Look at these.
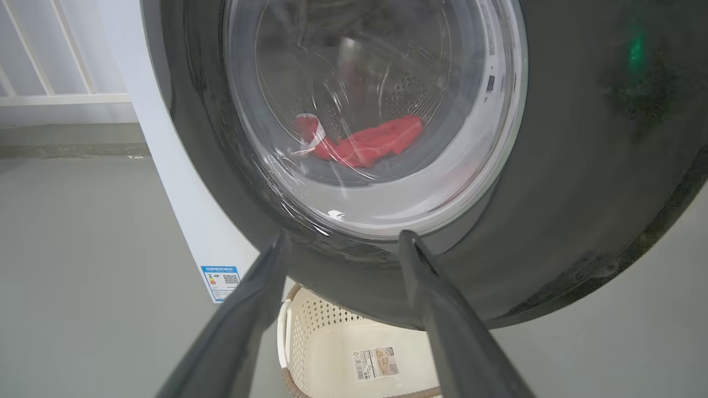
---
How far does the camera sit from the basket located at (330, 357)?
About 505 mm.
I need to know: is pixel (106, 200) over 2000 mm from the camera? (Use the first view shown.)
No.
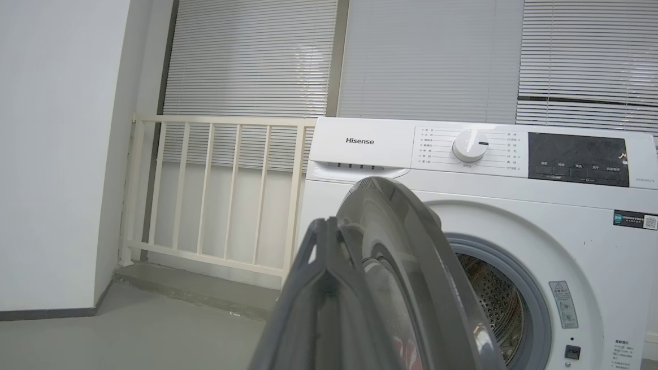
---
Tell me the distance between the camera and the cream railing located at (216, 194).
About 1254 mm.
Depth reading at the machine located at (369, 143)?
About 513 mm.
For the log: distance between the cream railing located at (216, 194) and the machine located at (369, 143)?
About 950 mm.
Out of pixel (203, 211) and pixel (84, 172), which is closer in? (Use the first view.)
Pixel (203, 211).
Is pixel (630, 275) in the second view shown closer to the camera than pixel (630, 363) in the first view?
Yes.
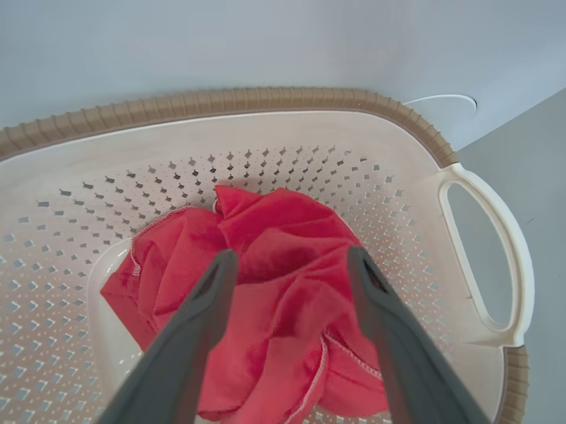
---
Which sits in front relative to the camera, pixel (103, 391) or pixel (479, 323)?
Pixel (479, 323).
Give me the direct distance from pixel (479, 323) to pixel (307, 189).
About 162 mm.
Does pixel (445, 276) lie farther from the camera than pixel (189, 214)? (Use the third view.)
No.
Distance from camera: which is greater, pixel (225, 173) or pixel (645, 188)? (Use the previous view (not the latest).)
Pixel (225, 173).
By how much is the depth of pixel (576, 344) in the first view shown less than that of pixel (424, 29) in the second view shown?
497 mm.
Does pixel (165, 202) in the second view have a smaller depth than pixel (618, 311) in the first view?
No.
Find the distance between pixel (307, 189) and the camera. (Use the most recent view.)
About 264 mm.
